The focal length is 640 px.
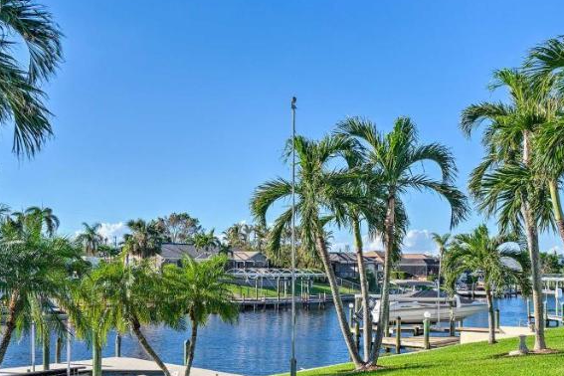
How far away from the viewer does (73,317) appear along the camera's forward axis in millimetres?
18916

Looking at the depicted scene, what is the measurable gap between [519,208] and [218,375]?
1302 cm

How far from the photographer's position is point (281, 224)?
56.7ft

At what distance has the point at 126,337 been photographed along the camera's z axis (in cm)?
5112

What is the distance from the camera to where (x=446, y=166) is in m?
17.7

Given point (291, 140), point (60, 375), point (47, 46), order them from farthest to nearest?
point (60, 375) → point (291, 140) → point (47, 46)

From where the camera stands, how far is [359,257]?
1864cm

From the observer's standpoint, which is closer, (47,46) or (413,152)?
(47,46)

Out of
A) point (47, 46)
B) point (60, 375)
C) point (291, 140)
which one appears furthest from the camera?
point (60, 375)

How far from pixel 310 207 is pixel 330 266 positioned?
215cm

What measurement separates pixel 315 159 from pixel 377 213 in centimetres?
219

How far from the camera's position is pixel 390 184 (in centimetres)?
1742

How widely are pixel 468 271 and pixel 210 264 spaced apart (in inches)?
821

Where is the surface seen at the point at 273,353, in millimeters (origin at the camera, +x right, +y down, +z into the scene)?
(-556, 9837, 36924)

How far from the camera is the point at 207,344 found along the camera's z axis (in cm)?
4089

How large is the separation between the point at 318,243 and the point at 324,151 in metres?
2.52

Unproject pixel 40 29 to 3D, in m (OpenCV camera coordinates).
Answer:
(-3.56, -2.29, 9.48)

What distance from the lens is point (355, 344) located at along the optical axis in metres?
18.0

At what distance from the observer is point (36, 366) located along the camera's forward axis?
28.0m

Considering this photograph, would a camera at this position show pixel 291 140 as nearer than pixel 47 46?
No

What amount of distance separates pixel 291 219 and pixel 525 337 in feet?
25.8

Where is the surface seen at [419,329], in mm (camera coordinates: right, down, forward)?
(9379, 9846, 43669)
